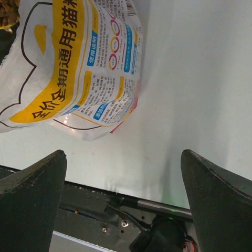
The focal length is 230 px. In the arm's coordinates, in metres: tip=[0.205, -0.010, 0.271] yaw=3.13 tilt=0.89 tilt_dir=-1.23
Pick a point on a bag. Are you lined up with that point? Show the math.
Bag: pixel (72, 68)
Where the gripper would land if it went straight down: (185, 126)
Offset right in the picture: about -0.071 m
Offset up in the picture: about 0.069 m
Picture right, in the arm's axes = (cos(yaw), sin(yaw)) = (cos(3.13), sin(3.13)) = (-1.000, 0.012)
Picture up, in the arm's axes = (-sin(yaw), cos(yaw)) = (-0.012, -1.000)
Move = offset right * picture right + offset up * picture up = -0.071 * (-1.000, 0.012) + 0.069 * (-0.012, -1.000) = (0.070, -0.070) m
New position = tip + move = (0.205, -0.010) + (0.070, -0.070) = (0.275, -0.080) m
Distance to move = sqrt(0.070^2 + (-0.070)^2) = 0.099 m
Lined up (within 0.02 m)? 0.099 >= 0.02, so no
